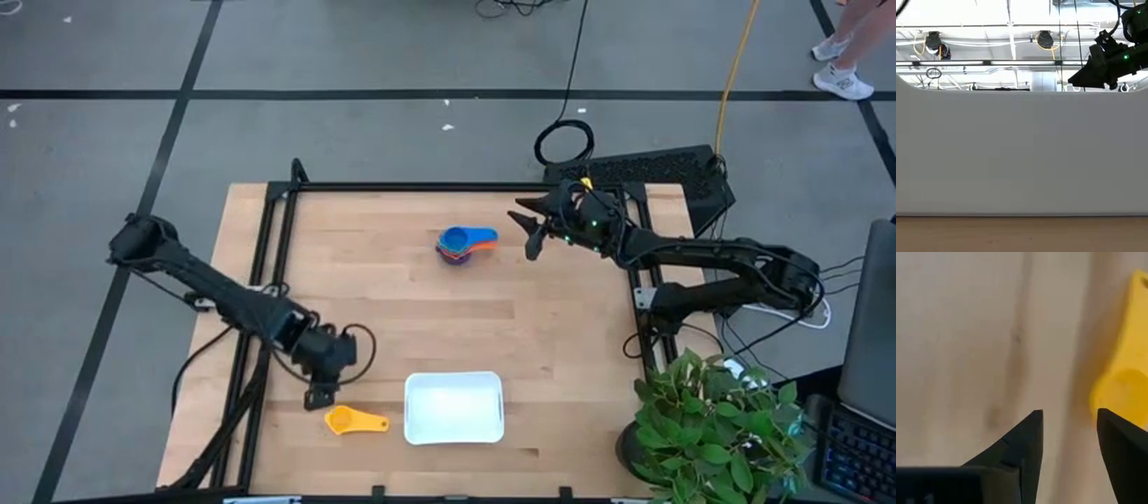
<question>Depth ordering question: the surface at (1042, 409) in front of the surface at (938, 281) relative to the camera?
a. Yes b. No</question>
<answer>b</answer>
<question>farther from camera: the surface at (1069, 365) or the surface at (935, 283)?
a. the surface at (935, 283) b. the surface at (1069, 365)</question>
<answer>b</answer>
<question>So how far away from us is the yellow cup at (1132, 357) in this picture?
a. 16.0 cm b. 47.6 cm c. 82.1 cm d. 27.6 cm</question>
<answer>a</answer>
